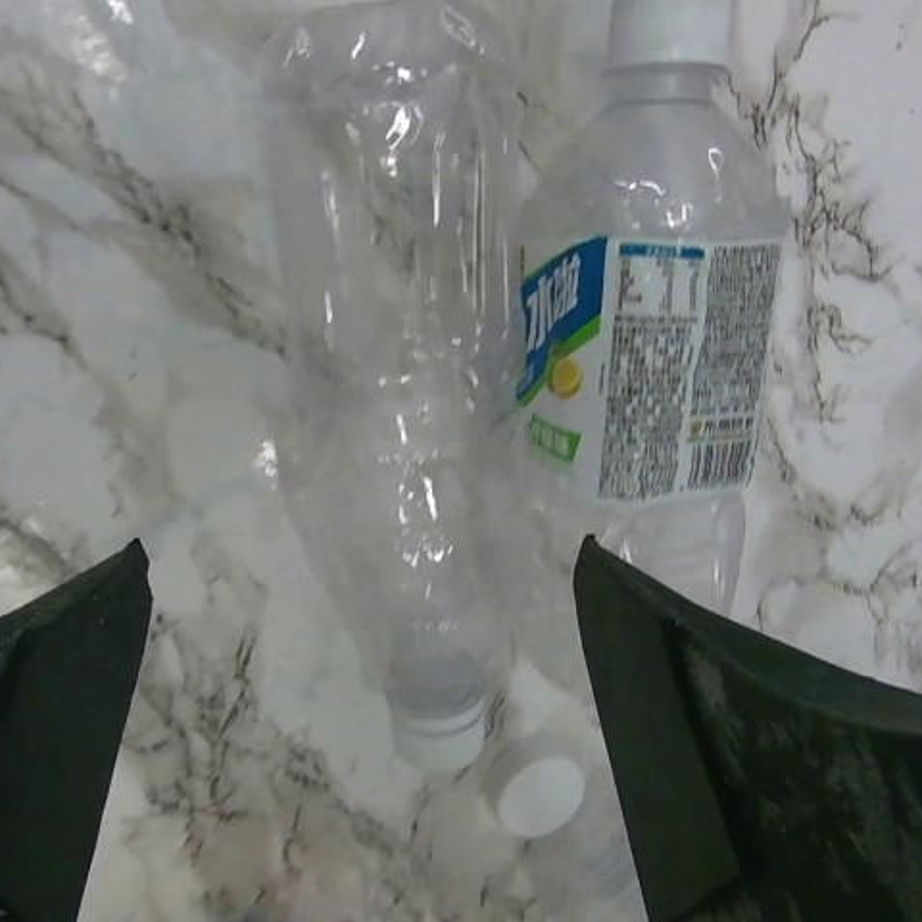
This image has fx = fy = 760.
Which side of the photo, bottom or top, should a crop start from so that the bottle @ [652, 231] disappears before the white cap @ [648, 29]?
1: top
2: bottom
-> 2
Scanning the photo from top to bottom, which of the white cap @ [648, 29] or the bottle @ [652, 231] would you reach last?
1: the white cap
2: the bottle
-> 2
